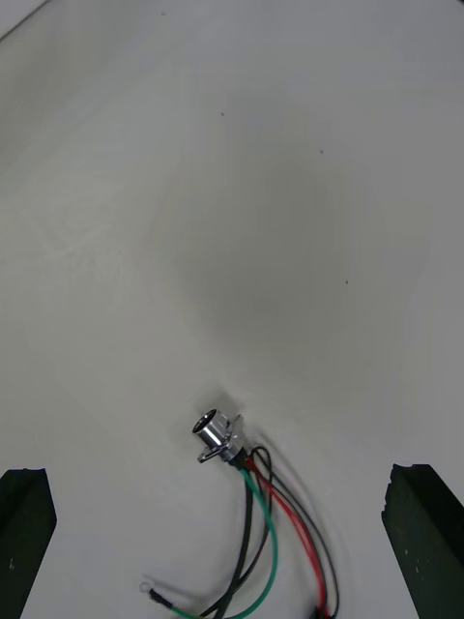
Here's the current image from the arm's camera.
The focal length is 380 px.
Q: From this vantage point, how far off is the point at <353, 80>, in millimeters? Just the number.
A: 318
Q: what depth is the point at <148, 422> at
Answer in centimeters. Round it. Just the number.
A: 29
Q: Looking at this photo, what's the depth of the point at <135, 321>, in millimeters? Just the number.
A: 309
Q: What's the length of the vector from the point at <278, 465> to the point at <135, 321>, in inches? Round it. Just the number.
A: 6
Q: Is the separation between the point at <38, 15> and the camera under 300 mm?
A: no
